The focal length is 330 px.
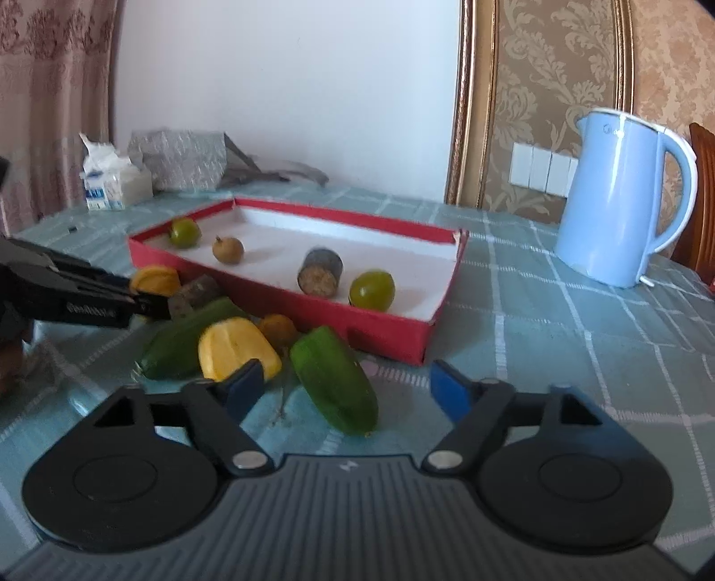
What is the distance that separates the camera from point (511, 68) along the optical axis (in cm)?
51.9

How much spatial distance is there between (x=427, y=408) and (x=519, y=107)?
647 mm

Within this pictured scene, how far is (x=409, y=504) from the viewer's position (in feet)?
0.15

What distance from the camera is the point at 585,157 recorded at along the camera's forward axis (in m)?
0.35

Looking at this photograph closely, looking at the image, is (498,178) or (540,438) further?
(498,178)

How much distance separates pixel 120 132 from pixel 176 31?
18.37 inches

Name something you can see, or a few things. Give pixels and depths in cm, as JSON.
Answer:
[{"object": "long green fruit", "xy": [335, 380], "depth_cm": 16.4}, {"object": "small orange fruit", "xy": [277, 329], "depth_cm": 20.7}]

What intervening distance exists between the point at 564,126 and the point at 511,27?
24.1 centimetres

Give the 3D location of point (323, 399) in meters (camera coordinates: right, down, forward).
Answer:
(-0.012, 0.059, 0.162)

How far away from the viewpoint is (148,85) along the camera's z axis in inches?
34.38

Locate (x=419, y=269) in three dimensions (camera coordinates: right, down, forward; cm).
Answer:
(7.4, -1.5, 33.3)

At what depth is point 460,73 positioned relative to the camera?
1.816 feet

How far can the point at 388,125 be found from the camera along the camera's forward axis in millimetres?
738

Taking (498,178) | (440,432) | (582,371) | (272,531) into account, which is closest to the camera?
(272,531)

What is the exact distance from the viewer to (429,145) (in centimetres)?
72.9

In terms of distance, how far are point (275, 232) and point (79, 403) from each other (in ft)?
1.00

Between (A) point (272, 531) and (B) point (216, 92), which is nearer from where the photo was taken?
(A) point (272, 531)

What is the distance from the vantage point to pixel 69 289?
134mm
